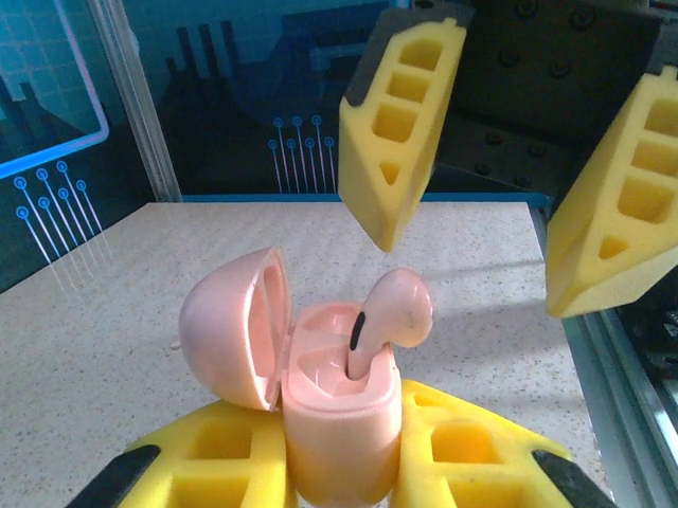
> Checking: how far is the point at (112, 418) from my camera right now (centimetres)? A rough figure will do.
35
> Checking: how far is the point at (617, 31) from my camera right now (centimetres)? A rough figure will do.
11
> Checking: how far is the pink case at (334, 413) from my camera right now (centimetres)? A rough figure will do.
6
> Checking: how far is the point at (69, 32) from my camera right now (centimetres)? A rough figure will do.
66
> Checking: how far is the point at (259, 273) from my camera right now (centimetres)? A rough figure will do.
8
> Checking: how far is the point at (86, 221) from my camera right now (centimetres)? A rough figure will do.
70
